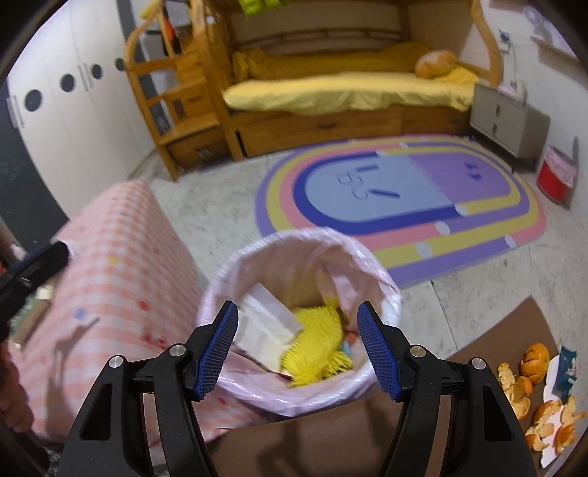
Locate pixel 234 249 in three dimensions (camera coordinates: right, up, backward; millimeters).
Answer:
(-215, 0, -755)

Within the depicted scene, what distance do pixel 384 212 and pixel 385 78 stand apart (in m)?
1.078

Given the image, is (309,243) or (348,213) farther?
(348,213)

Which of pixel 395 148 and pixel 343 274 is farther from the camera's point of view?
pixel 395 148

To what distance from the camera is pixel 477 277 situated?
1.704 feet

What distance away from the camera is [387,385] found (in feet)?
0.224

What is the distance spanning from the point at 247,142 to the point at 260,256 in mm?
989

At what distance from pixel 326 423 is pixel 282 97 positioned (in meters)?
1.203

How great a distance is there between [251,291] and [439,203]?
761 mm

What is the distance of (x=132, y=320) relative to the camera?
0.186 m

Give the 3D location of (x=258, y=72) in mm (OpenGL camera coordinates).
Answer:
(-323, 1462, -1433)

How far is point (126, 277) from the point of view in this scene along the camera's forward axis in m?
0.221

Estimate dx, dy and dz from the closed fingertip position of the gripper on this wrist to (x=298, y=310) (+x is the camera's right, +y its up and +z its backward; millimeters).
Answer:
(2, -87, -317)

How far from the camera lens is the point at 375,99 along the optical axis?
3.137 feet

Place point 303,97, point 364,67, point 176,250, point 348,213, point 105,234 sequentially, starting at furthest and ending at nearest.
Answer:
1. point 364,67
2. point 303,97
3. point 348,213
4. point 176,250
5. point 105,234

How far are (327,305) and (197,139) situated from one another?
124.8 cm

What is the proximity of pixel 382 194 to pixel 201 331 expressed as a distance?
2.799 feet

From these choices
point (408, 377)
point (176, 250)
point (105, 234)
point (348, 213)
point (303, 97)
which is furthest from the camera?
point (303, 97)

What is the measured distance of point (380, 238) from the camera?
2.236ft

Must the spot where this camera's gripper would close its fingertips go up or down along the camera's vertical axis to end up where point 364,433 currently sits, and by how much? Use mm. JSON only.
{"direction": "down", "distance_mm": 134}

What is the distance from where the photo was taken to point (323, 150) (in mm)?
1117

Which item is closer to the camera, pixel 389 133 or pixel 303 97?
pixel 303 97

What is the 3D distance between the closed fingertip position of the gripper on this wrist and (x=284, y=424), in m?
0.144

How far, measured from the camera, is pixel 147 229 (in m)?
0.346

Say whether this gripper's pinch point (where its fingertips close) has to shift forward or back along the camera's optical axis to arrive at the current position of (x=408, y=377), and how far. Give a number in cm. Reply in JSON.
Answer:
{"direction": "back", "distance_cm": 6.7}

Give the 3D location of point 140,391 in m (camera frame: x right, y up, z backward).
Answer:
(-0.060, -0.055, -0.058)

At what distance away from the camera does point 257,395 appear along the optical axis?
0.216 metres
